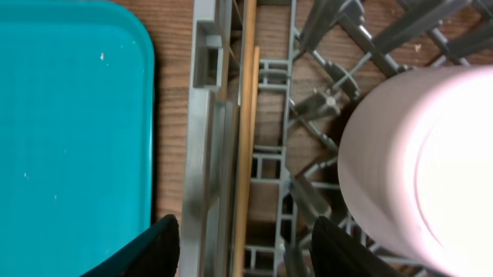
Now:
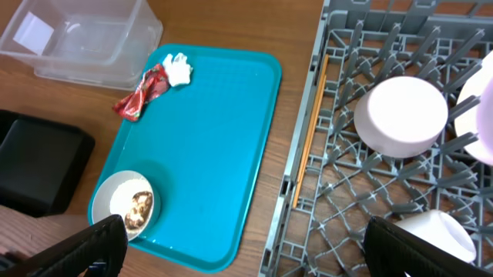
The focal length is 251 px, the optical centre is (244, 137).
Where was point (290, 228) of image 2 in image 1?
out of view
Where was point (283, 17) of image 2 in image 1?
out of view
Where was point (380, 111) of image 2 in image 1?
[433, 205]
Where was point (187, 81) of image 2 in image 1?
out of view
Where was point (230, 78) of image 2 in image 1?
[44, 73]
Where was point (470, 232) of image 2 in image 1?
out of view
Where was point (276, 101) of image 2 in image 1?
[160, 119]
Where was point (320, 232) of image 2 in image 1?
out of view
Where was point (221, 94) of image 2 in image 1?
[34, 117]
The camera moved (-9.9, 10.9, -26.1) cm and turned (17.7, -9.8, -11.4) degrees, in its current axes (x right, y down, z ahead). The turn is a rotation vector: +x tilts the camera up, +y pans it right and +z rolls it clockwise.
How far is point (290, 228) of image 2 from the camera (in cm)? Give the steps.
Match in image 1: out of view, so can't triangulate
Depth by eye ≈ 39.4 cm
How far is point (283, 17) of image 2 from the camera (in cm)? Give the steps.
Match in image 1: out of view, so can't triangulate
Depth by eye ≈ 53.8 cm
